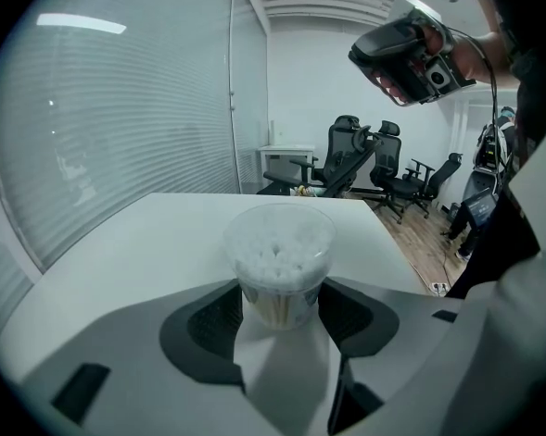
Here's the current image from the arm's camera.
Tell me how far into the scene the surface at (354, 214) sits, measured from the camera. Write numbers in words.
two hundred fourteen millimetres
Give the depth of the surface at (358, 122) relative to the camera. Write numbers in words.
one thousand seventy millimetres
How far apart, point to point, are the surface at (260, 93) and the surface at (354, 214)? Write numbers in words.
one thousand six hundred sixty-nine millimetres
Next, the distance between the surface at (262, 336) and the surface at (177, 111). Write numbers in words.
seven hundred six millimetres
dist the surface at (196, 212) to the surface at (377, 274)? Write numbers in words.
two hundred ninety-five millimetres
